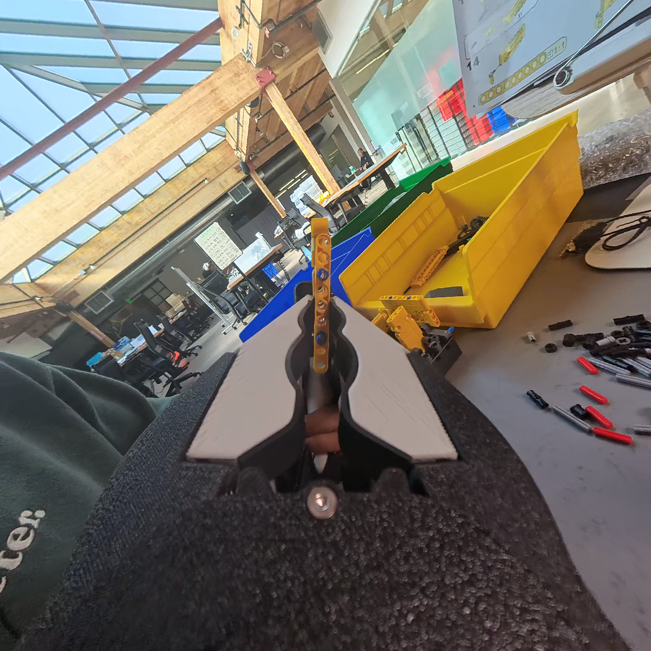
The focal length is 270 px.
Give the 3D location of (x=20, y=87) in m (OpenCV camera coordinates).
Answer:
(-4.425, -3.451, 3.963)

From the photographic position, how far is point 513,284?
11.54 inches

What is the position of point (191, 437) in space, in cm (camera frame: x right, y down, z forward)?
(-3.3, 2.8, 6.7)

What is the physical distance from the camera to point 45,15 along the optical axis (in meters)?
3.507

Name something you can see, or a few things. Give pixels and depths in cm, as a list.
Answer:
- yellow bin (493, 246): 26.3 cm

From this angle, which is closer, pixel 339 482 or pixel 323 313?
pixel 323 313

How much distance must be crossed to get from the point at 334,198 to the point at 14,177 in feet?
17.656

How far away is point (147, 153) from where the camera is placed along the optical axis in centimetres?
419.8

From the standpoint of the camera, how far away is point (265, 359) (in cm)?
9.2

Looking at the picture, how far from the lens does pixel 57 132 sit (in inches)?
154.83

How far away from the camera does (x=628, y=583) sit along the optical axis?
12.4 cm

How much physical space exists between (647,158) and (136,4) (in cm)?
624.2

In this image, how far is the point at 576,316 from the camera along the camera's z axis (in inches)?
9.46

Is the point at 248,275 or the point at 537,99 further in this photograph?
the point at 248,275

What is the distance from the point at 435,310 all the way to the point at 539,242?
14.9 centimetres

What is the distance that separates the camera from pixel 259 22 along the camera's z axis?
12.146 feet

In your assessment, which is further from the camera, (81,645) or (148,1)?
(148,1)

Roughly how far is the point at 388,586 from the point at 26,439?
31.6 cm
